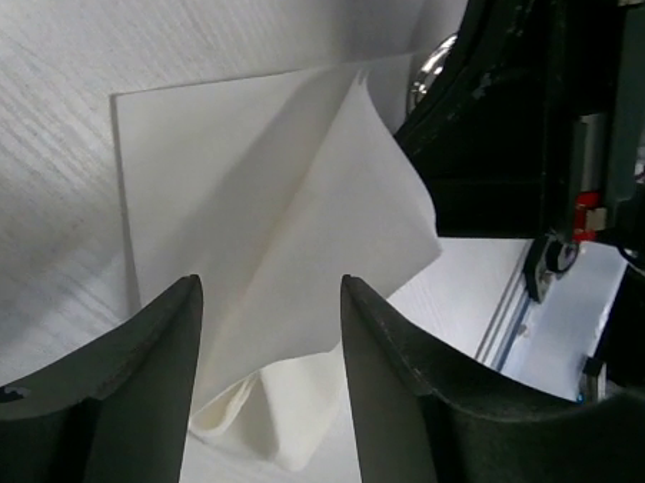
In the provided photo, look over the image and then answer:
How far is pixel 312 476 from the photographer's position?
287 millimetres

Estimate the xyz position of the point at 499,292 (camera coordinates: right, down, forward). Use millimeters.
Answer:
(140, 41, 472)

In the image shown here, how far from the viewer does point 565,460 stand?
0.148ft

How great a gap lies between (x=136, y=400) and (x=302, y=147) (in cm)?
14.5

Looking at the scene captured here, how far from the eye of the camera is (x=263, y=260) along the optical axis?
0.696 ft

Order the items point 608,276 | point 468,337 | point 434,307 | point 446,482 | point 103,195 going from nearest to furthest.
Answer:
point 446,482
point 103,195
point 434,307
point 468,337
point 608,276

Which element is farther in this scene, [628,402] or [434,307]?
[434,307]

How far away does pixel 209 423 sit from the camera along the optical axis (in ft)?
0.682

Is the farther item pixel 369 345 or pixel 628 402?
pixel 369 345

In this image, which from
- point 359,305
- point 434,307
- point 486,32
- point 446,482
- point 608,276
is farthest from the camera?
point 608,276

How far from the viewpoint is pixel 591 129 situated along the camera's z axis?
0.193 metres

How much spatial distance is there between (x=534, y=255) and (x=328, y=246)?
13.75 inches

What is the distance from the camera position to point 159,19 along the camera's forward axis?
151 millimetres

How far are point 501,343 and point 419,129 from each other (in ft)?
1.111

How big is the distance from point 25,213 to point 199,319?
51mm

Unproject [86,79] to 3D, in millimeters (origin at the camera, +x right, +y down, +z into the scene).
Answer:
(-61, -41, 138)

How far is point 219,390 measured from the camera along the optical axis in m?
0.200

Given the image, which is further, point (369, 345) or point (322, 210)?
point (322, 210)

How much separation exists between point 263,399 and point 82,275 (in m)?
0.093

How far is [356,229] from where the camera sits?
21.2 centimetres

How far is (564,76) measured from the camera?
0.190 m

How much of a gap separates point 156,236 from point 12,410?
0.110m

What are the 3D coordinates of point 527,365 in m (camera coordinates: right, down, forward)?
(0.203, 0.125, 0.597)
